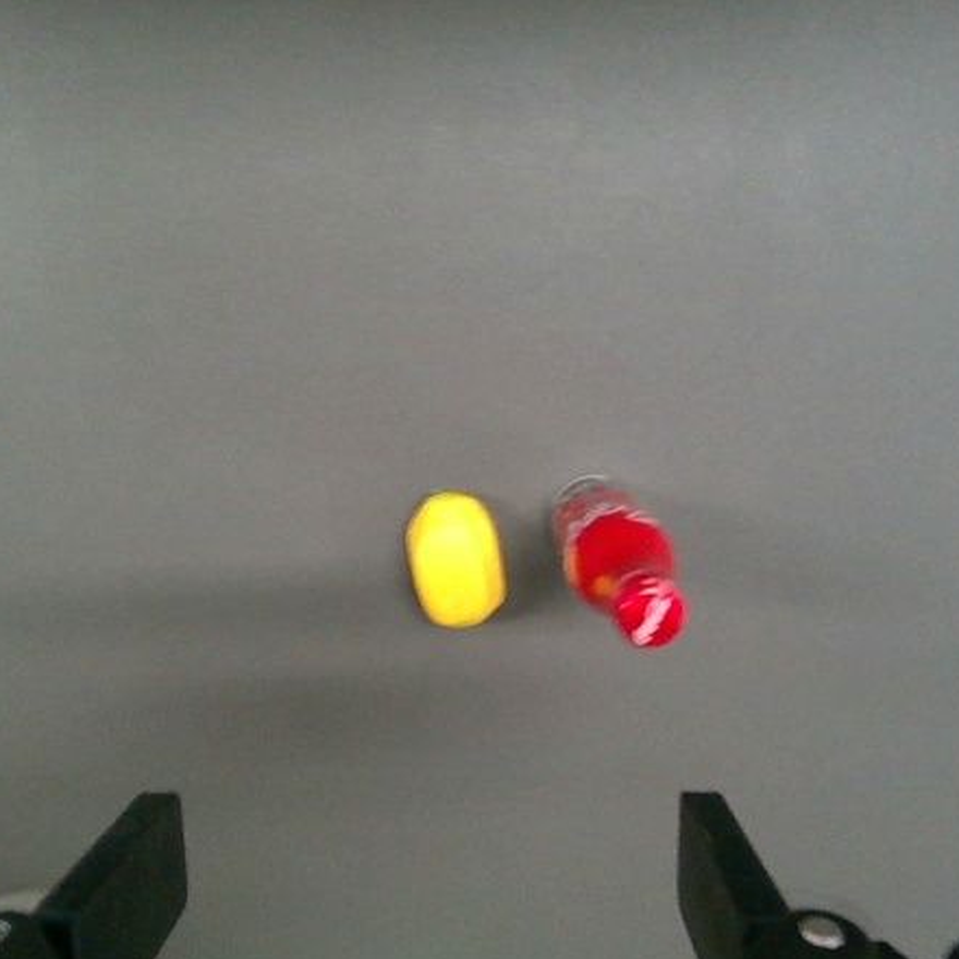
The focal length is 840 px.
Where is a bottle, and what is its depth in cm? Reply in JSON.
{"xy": [617, 550], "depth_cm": 37.4}
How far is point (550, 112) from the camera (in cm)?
46.1
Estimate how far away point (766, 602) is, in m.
0.523
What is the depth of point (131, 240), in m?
0.471
